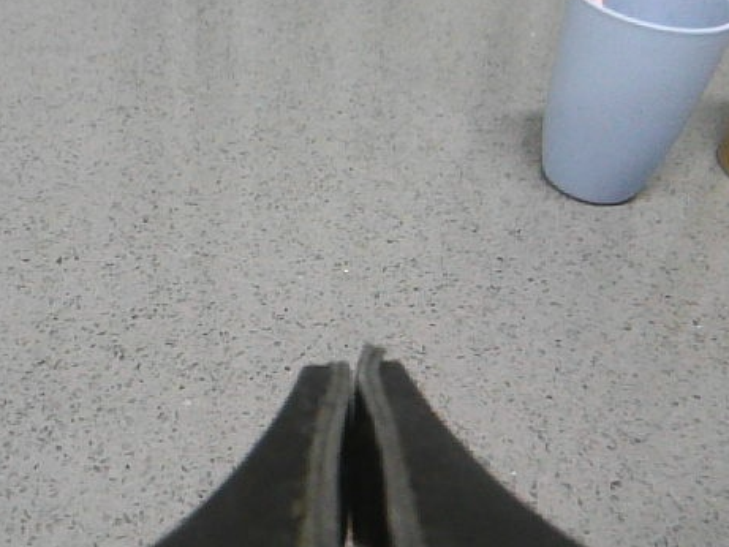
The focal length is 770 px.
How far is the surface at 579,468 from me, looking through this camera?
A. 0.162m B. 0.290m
B
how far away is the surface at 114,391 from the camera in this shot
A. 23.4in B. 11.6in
B
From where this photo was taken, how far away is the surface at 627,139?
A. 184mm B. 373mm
B
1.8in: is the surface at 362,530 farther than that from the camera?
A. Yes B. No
A
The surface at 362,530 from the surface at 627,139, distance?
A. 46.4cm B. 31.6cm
B
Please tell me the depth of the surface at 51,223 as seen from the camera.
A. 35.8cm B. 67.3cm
A
